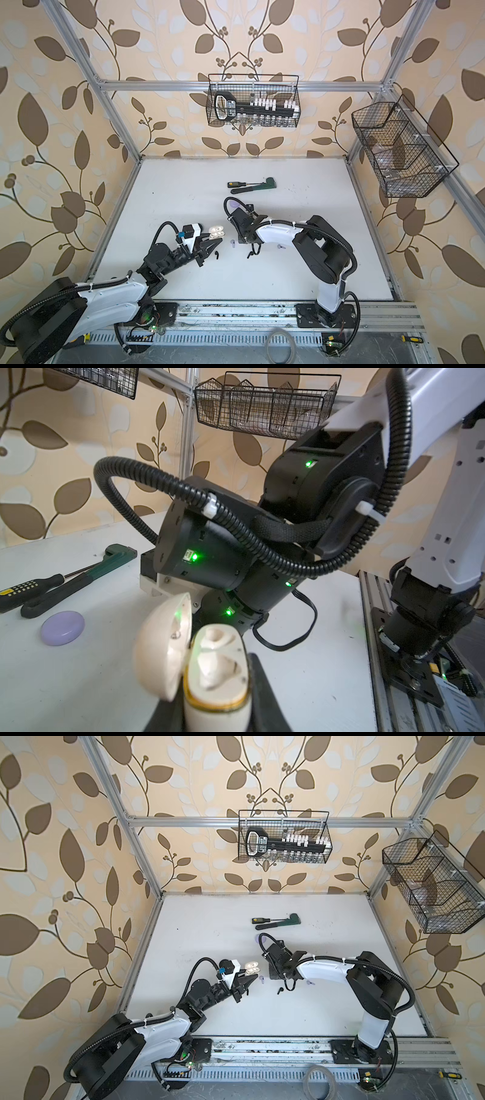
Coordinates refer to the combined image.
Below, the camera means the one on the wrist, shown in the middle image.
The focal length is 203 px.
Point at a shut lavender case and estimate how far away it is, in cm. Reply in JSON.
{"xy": [62, 628], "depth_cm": 27.4}
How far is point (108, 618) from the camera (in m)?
0.323
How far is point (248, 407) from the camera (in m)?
0.624
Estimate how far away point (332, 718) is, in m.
0.251
